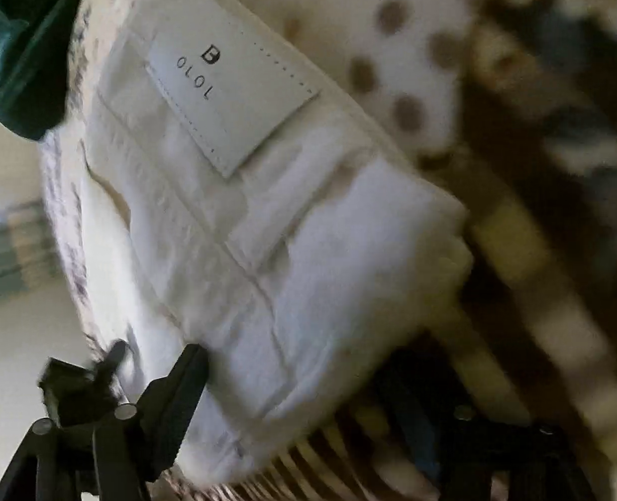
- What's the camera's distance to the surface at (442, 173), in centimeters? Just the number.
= 7
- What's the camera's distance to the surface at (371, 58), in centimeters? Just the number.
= 8
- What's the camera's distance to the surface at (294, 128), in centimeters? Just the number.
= 9
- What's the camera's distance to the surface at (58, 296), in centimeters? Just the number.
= 197
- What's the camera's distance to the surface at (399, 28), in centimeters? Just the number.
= 7
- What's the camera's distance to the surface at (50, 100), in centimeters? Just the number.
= 42
